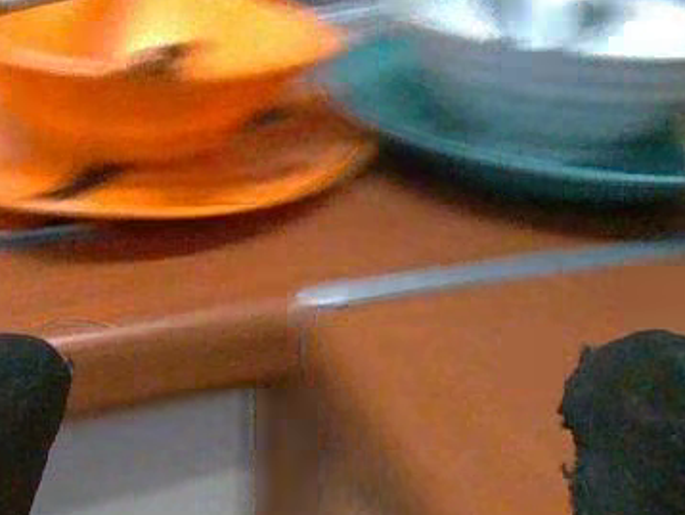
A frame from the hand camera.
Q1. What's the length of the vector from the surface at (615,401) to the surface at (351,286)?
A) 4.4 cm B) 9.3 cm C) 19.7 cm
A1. C) 19.7 cm

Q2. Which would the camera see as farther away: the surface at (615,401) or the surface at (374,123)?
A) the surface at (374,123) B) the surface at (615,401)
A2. A) the surface at (374,123)

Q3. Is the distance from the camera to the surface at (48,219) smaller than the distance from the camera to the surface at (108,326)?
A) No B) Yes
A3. A) No

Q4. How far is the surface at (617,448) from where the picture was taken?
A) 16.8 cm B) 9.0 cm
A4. B) 9.0 cm

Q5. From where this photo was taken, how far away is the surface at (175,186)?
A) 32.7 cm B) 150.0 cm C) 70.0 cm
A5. A) 32.7 cm

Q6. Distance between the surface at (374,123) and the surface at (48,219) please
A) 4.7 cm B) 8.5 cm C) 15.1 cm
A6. C) 15.1 cm

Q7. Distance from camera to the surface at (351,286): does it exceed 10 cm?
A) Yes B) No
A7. A) Yes

